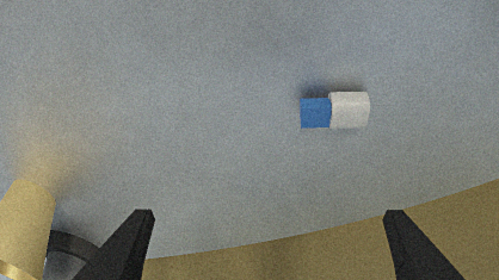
1. Is the cup at [18, 234] on the left or right of the gripper as seen in the photo?
Left.
2. Is the plug at [335, 111] on the left or right of the gripper as seen in the photo?
Right.
3. How far does the camera sit from the cup at [18, 234], in centimeters? No need to be exact.
About 20 centimetres.
4. Camera distance of the plug at [335, 111], in centimeters? No need to be exact.
About 17 centimetres.
